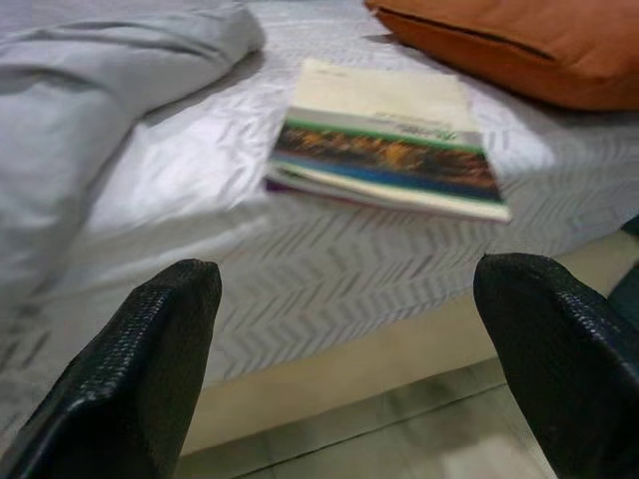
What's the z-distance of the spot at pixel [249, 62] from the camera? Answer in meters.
0.575 m
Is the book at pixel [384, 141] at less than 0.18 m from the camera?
no
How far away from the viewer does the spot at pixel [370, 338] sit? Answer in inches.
18.3 in
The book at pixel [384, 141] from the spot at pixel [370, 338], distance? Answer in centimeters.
22.2 cm
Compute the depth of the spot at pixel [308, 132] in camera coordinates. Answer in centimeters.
39.0 cm
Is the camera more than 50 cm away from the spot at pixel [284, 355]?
no
